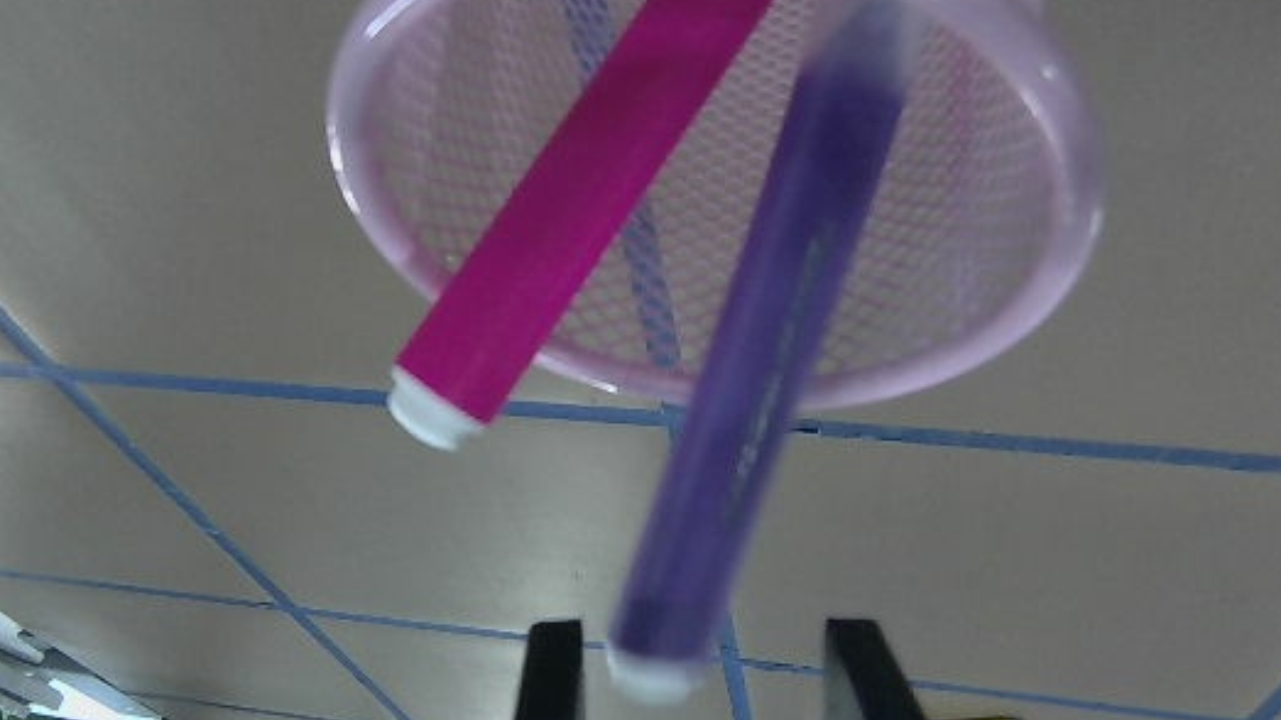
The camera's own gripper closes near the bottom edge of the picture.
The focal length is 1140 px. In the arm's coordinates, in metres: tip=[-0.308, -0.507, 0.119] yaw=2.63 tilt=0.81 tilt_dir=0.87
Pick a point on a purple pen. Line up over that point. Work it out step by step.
Purple pen: pixel (838, 128)
Spot straight below the gripper: (791, 57)
Offset right in the picture ~ 0.008 m
Offset up in the picture ~ 0.062 m (measured in the arm's xy plane; from this camera angle, the point appears below the landing spot)
Picture right, in the arm's axes = (cos(yaw), sin(yaw)) = (cos(2.63), sin(2.63)) = (-0.872, 0.490)
Picture up, in the arm's axes = (-sin(yaw), cos(yaw)) = (-0.490, -0.872)
Move = offset right * picture right + offset up * picture up = 0.008 * (-0.872, 0.490) + 0.062 * (-0.490, -0.872) = (-0.037, -0.050) m
Goal = tip + move = (-0.308, -0.507) + (-0.037, -0.050) = (-0.345, -0.557) m
Length of the move = sqrt((-0.037)**2 + (-0.050)**2) = 0.062 m
Already lined up (within 0.02 m)? 0.062 >= 0.02, so no
